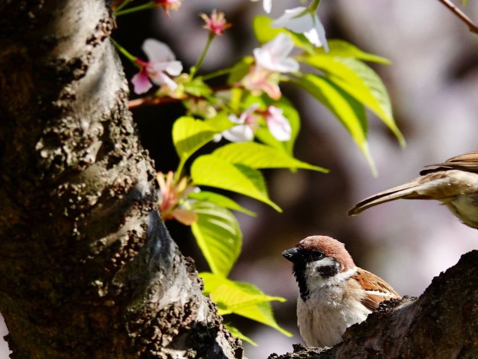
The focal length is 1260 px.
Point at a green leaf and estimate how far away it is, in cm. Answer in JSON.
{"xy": [260, 157], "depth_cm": 51.6}
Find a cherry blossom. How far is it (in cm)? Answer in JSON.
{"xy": [156, 67], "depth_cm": 53.1}
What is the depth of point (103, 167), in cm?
44.0
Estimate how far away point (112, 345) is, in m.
0.455
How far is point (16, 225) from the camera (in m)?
0.434
